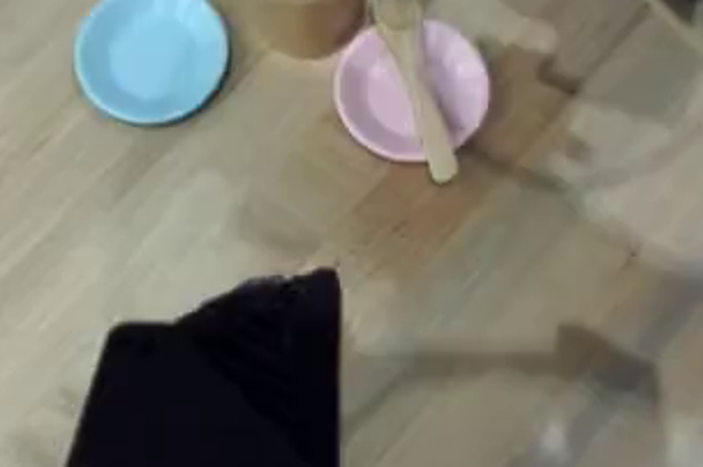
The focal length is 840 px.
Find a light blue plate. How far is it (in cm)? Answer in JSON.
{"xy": [151, 56], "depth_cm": 44.3}
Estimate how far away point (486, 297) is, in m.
0.416
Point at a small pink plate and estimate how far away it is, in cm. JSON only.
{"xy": [373, 102], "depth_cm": 43.5}
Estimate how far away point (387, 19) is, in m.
0.433
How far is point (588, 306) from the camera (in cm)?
41.5
